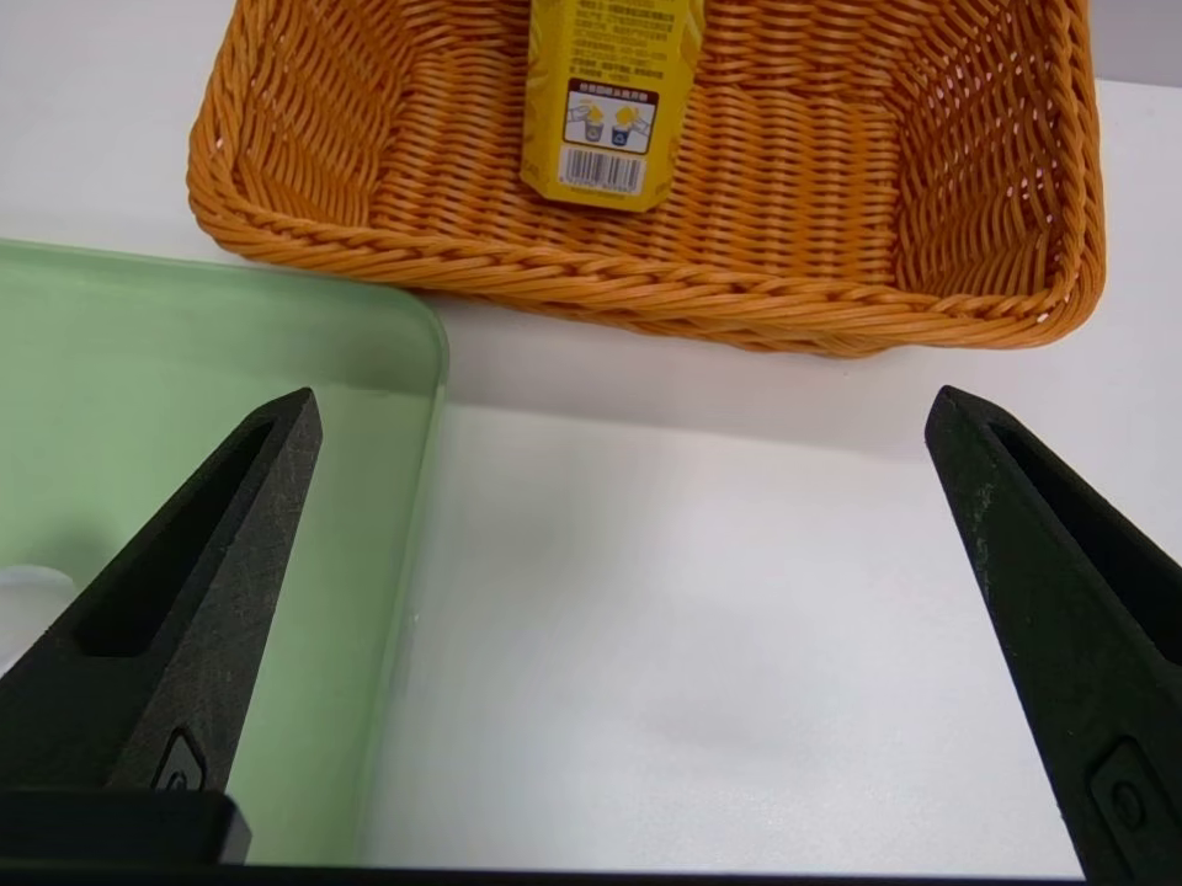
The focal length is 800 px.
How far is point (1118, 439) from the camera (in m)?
0.324
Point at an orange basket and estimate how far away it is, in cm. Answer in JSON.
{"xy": [876, 219], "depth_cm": 34.1}
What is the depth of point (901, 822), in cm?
27.4
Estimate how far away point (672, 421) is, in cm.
32.6
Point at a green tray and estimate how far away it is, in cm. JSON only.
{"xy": [6, 383], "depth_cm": 32.8}
